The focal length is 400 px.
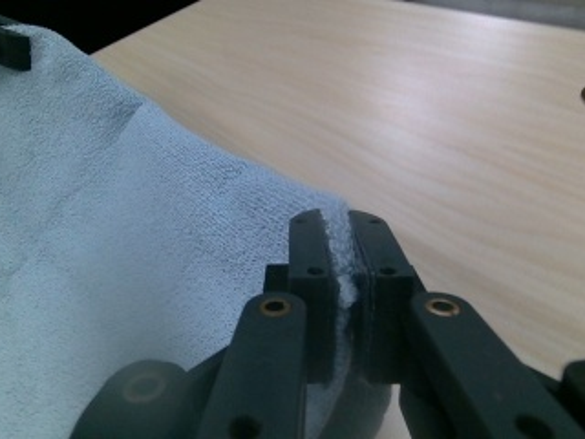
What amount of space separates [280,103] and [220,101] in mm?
64

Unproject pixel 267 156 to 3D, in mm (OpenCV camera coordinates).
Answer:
(-19, -49, 312)

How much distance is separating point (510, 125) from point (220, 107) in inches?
9.74

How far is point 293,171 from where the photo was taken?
0.968 ft

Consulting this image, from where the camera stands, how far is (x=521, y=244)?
0.217 meters

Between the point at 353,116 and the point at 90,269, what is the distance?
22.3 cm

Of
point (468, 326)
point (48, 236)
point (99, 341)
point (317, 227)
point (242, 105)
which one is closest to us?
point (468, 326)

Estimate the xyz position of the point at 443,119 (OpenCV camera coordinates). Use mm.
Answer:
(115, -76, 300)

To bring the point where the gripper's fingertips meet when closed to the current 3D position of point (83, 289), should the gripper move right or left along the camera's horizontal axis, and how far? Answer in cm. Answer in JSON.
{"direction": "left", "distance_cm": 12.7}

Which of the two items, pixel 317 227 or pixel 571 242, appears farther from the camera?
pixel 571 242

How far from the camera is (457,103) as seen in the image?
12.21 inches

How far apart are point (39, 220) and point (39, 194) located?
0.057 ft

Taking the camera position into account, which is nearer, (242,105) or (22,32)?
(22,32)

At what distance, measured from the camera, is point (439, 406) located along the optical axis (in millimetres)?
61

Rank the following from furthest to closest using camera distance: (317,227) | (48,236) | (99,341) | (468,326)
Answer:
(48,236) → (99,341) → (317,227) → (468,326)

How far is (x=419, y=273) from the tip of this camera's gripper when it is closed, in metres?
0.123

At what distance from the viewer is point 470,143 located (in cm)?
27.7

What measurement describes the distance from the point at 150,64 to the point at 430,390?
0.501 metres

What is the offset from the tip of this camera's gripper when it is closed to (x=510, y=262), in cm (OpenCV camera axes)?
(10.7, 1.5, 9.9)

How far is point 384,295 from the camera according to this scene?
0.077m

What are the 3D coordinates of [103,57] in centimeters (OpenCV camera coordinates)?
(-24.7, -21.2, 52.0)

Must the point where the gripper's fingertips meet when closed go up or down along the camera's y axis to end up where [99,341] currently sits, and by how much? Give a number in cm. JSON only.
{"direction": "down", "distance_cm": 5.2}

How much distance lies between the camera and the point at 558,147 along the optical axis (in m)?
0.258

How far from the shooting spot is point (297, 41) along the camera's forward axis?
1.432 feet

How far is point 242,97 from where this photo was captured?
0.379 metres

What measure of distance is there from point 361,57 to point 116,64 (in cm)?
31.0
